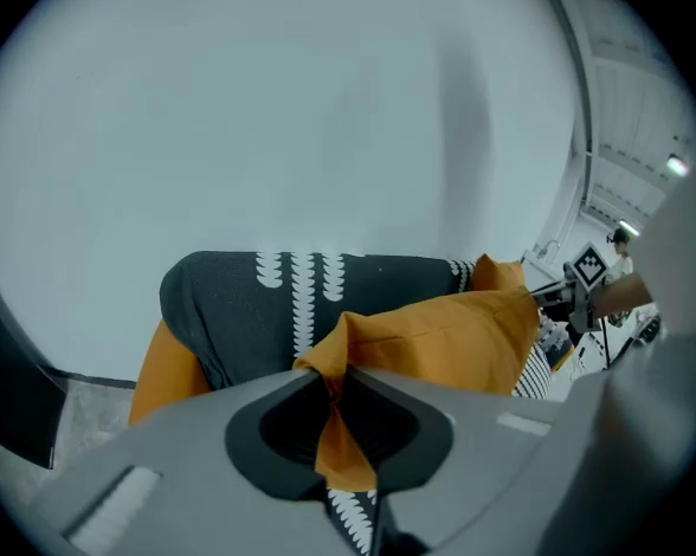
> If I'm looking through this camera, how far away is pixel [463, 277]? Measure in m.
0.514 m or so.
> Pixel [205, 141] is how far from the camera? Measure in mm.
Looks like 228 mm.
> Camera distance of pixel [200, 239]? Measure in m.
Close to 0.297 m.
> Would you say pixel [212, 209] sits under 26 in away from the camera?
Yes
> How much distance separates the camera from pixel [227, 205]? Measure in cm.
It's 29.9 cm away.
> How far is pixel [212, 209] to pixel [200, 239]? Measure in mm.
Best guess: 66 mm.
